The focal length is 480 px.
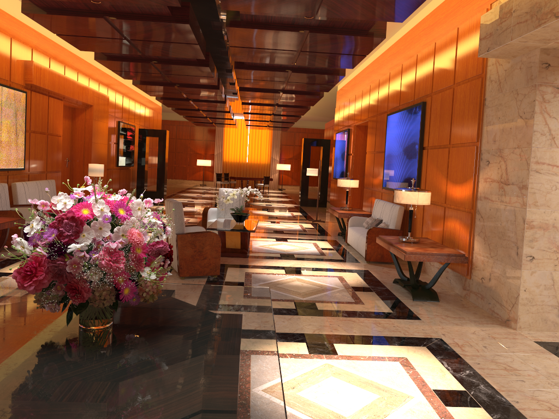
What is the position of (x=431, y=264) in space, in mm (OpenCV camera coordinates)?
(2206, 1085, 7020)

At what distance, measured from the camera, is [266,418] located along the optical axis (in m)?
1.44

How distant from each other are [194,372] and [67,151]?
11695 millimetres

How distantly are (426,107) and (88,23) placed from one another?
504cm

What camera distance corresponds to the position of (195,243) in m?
6.02

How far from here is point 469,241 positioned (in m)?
5.77

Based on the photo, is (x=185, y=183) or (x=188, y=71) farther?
(x=185, y=183)

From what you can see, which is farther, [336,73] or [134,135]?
[134,135]

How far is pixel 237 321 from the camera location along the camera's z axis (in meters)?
2.30

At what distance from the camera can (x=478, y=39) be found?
228 inches

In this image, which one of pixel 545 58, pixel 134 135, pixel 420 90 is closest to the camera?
pixel 545 58

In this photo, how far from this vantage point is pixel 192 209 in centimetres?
1460

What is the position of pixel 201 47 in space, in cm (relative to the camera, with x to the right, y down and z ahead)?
(-127, -232, 785)

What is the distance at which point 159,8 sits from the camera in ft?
20.0

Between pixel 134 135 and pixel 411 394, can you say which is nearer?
pixel 411 394

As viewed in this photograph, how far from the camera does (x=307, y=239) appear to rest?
989 cm

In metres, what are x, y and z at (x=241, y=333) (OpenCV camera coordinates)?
(-0.17, 0.63, 2.14)

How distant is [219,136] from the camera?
94.1 ft

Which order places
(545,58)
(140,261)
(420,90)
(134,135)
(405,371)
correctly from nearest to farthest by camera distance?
(140,261) → (405,371) → (545,58) → (420,90) → (134,135)

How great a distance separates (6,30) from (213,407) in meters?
8.81

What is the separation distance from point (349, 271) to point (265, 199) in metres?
13.0

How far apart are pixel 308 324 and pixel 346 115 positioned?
1004cm

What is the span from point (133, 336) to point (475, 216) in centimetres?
471
